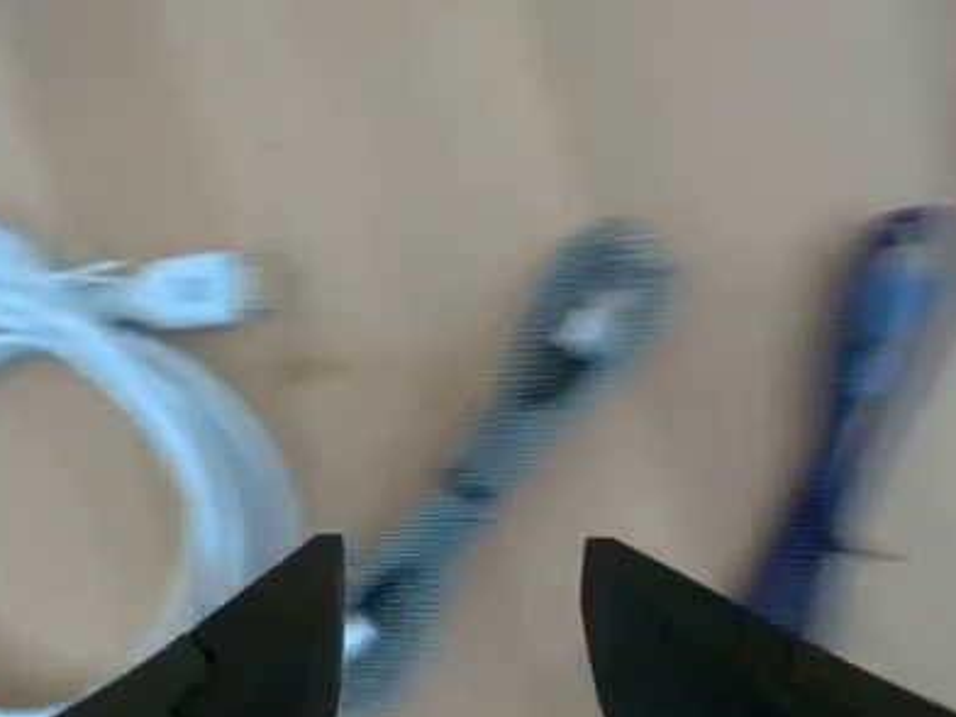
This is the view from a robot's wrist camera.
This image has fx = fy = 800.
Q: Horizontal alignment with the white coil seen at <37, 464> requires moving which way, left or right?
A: left
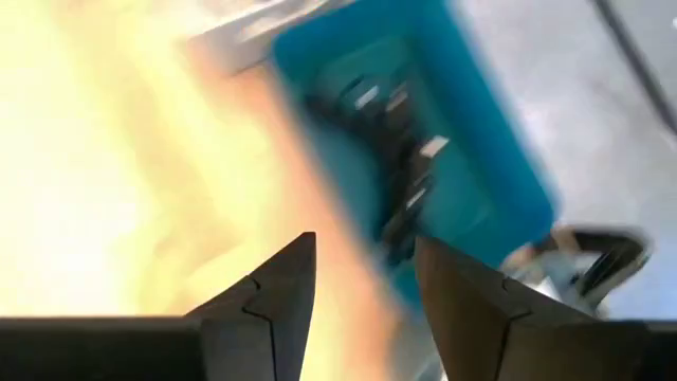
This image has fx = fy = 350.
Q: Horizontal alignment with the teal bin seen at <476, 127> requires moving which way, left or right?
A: right
